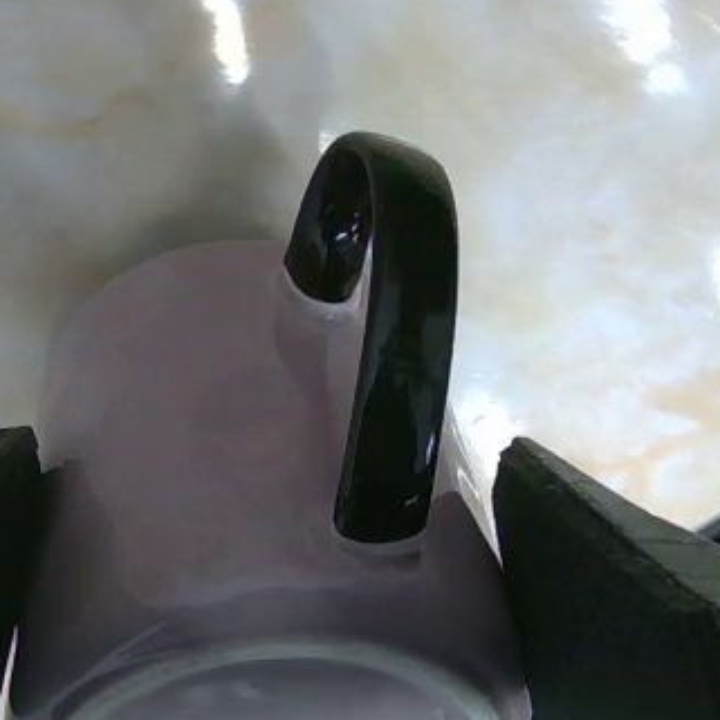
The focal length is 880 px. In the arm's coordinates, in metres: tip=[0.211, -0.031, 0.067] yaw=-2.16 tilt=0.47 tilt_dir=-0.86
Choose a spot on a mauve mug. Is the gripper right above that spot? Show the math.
Mauve mug: at (270, 674)
Going straight down, the gripper lands at: (263, 461)
Offset right in the image ≈ -0.005 m
Offset up in the image ≈ -0.003 m
Image right, in the arm's axes = (cos(yaw), sin(yaw)) = (cos(-2.16), sin(-2.16)) = (-0.556, -0.831)
Image up, in the arm's axes = (-sin(yaw), cos(yaw)) = (0.831, -0.556)
Move = offset right * image right + offset up * image up = -0.005 * (-0.556, -0.831) + (-0.003) * (0.831, -0.556) = (0.000, 0.006) m
Goal = tip + move = (0.211, -0.031) + (0.000, 0.006) = (0.211, -0.025) m
Length of the move = sqrt(0.000^2 + 0.006^2) = 0.006 m
Lined up (within 0.02 m)? 0.006 < 0.02, so yes
